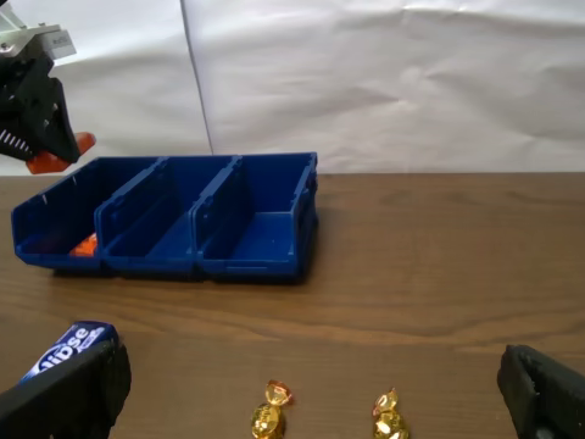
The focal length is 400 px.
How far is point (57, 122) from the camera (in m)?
0.355
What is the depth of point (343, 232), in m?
0.470
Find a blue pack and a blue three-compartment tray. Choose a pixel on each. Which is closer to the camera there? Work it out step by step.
Blue pack: at (85, 334), depth ≈ 31.5 cm
Blue three-compartment tray: at (202, 217), depth ≈ 37.7 cm
Depths: 31.5 < 37.7
Closer: blue pack
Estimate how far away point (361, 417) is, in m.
0.266
